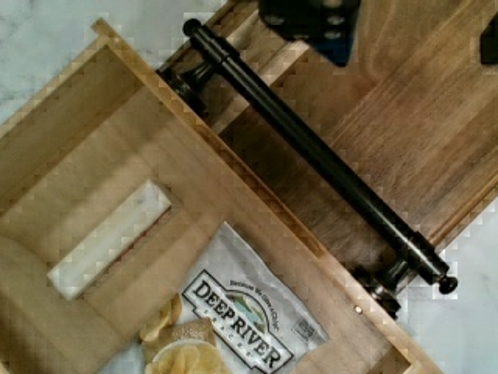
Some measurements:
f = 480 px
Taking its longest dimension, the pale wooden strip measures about 11.1 cm.
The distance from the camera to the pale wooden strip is 39.8 cm.
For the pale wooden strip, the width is 3.0 cm.
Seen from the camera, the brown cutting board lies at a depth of 44.5 cm.
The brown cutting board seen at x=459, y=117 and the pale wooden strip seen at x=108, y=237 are 32.6 cm apart.
